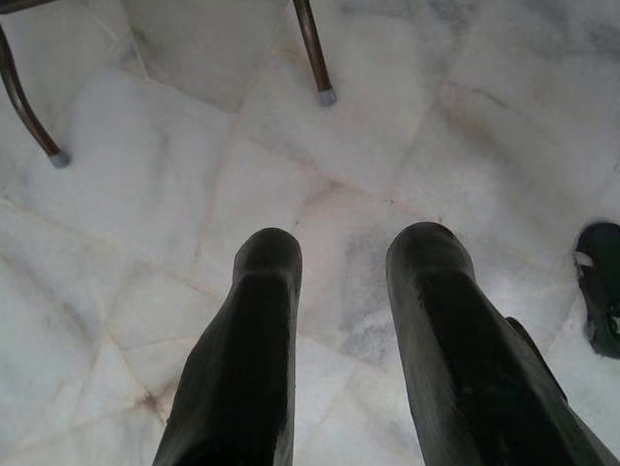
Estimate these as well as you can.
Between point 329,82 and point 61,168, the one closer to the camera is point 329,82.
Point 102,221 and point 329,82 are 409 millimeters apart.
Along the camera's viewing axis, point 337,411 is 613 millimeters out.
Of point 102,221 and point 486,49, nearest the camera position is point 486,49.
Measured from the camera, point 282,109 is 601 millimeters away.
